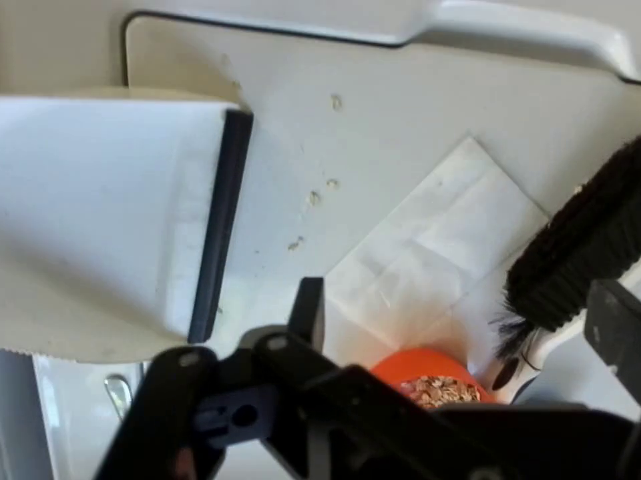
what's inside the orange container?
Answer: dry, oat-like flakes
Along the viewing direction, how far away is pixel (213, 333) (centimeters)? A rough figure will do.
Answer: Around 41 cm
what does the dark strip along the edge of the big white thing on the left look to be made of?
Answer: It looks like black rubber or soft plastic.
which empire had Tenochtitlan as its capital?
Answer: Tenochtitlan was the capital of the Aztec Empire.
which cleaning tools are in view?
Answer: dustpan and a black-bristled brush
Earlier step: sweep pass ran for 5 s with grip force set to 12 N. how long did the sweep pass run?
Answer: 5 s
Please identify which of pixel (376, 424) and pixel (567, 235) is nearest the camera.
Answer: Pixel (376, 424)
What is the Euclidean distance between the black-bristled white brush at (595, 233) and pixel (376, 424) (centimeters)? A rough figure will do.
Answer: Around 30 cm
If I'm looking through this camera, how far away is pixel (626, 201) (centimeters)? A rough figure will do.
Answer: Around 31 cm
